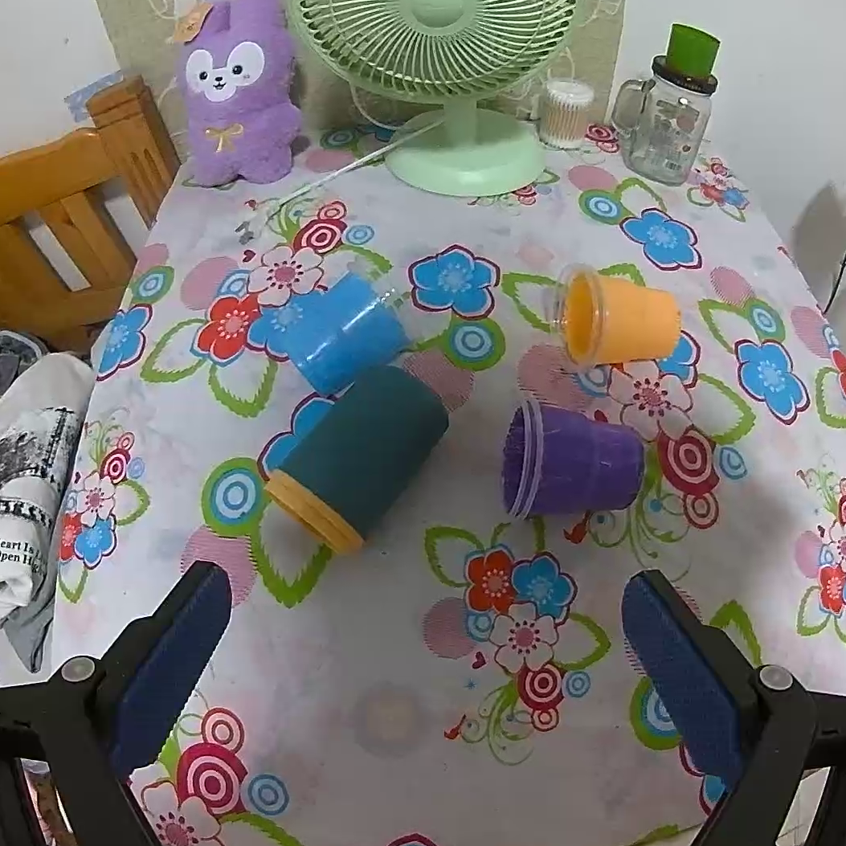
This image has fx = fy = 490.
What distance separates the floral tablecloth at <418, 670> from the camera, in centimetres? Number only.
26.6
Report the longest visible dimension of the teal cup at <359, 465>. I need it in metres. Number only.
0.111
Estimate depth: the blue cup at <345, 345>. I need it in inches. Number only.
12.3
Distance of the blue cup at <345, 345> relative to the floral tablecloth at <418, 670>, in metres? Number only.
0.207
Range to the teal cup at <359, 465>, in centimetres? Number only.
27.4
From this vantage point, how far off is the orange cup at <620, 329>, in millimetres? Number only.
305
